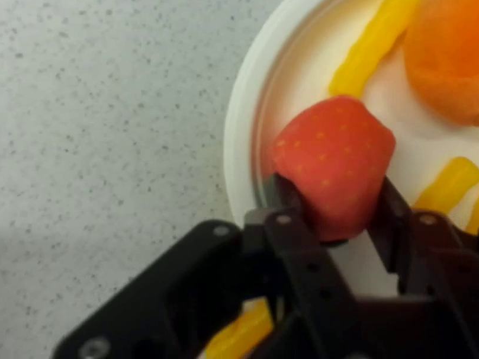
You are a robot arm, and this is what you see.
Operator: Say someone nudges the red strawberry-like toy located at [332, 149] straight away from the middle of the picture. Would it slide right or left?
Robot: right
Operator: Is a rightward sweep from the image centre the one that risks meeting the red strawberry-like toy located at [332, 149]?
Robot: yes
